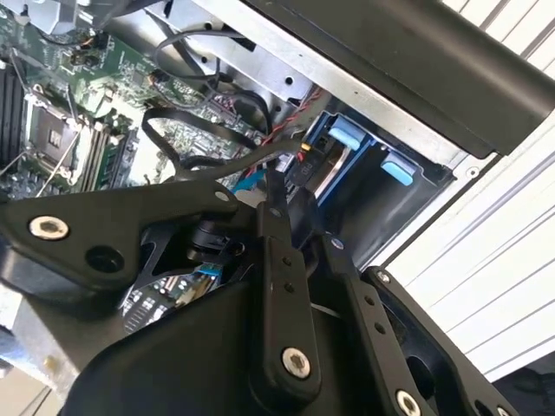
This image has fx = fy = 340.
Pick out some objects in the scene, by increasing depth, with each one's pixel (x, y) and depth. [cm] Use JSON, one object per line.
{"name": "black cable", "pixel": [181, 35], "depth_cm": 21.9}
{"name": "black cable", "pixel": [251, 98], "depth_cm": 30.2}
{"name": "black cable", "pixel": [179, 47], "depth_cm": 31.3}
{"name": "black cable", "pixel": [204, 100], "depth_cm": 31.4}
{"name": "green motherboard", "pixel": [108, 81], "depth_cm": 34.0}

